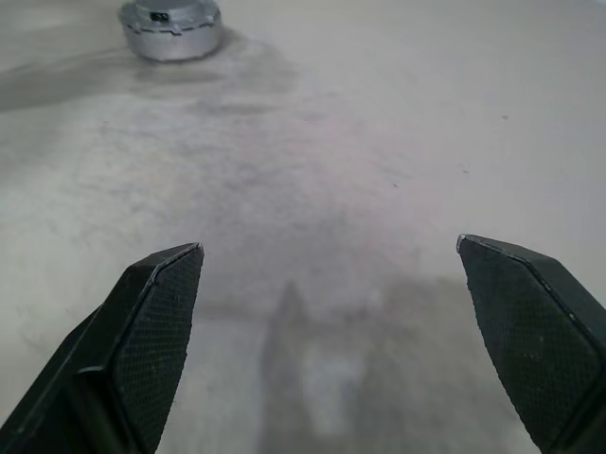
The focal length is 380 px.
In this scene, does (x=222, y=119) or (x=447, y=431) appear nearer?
(x=447, y=431)

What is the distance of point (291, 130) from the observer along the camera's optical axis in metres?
0.277

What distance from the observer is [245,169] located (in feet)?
0.807

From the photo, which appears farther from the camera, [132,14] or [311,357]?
[132,14]

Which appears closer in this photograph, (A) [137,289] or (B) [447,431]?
(A) [137,289]

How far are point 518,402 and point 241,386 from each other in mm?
111

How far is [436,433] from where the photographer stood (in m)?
0.145

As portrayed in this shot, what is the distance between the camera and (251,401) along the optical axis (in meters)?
0.152

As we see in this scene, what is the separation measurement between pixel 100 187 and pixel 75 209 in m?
0.021

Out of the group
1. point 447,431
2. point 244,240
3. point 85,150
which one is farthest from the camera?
point 85,150

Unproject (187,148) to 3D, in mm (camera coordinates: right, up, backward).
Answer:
(-76, 53, -258)

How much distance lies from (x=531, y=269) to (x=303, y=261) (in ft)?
0.435

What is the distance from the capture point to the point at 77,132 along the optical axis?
0.867 feet

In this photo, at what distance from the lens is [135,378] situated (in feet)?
0.208

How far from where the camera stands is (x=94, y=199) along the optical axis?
0.730ft

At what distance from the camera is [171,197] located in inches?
8.91

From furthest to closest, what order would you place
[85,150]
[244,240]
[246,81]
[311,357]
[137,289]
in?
[246,81], [85,150], [244,240], [311,357], [137,289]

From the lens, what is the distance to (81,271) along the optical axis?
18.8 cm

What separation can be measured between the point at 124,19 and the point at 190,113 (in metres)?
0.124

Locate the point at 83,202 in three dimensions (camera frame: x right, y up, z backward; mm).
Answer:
(-126, 14, -219)

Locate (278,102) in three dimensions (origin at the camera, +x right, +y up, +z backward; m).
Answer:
(-0.015, 0.100, -0.302)

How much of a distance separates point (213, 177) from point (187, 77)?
14.0 cm
